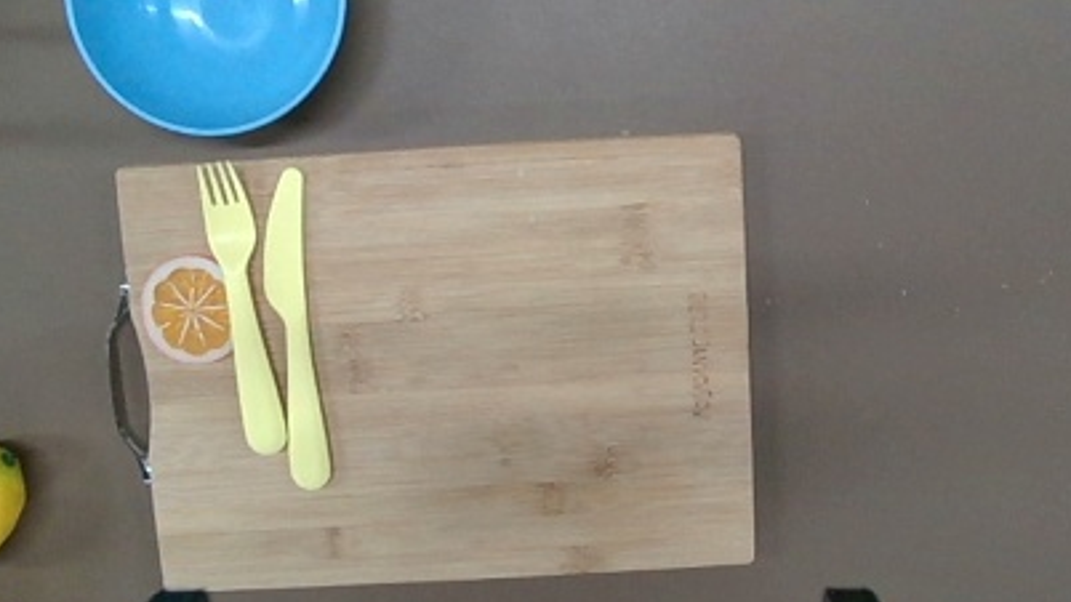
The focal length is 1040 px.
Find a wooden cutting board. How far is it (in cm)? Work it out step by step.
Pixel: (531, 304)
Endpoints: (149, 379), (748, 348)
Apparent span = sqrt((748 - 149)**2 + (379 - 348)**2) = 600 px
Physical span ~ 32.2 cm
Distance = focal length * physical span / apparent span = 1040 * 32.2 / 600 = 55.8 cm
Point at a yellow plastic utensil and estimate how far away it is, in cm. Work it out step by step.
Pixel: (230, 217)
Endpoints: (218, 164), (273, 452)
Apparent span = sqrt((273 - 218)**2 + (452 - 164)**2) = 293 px
Physical span ~ 15.7 cm
Distance = focal length * physical span / apparent span = 1040 * 15.7 / 293 = 55.7 cm
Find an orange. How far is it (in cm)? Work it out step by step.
Pixel: (187, 323)
Endpoints: (178, 260), (190, 363)
Apparent span = sqrt((190 - 178)**2 + (363 - 260)**2) = 104 px
Physical span ~ 5.6 cm
Distance = focal length * physical span / apparent span = 1040 * 5.6 / 104 = 56.0 cm
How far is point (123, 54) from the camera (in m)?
0.51
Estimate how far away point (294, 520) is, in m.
0.56
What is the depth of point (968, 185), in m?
0.56
